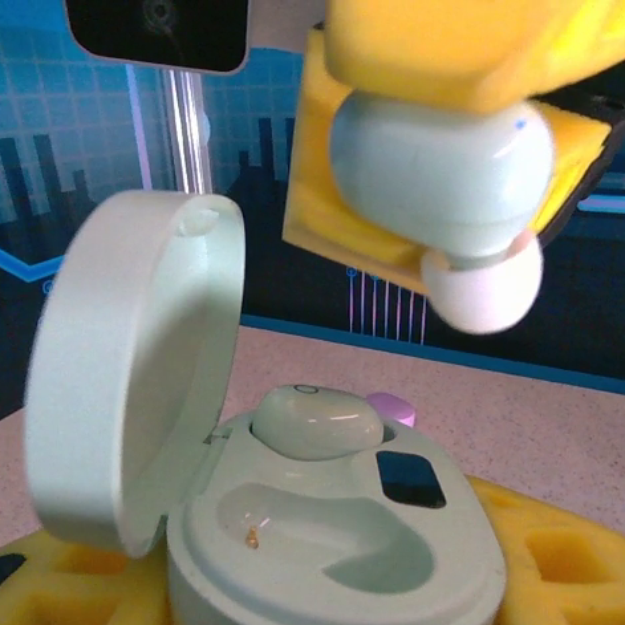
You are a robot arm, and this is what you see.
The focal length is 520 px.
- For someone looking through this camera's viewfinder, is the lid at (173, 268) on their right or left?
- Left
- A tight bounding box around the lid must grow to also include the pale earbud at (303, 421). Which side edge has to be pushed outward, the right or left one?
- Right
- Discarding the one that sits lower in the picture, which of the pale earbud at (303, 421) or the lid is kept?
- The lid
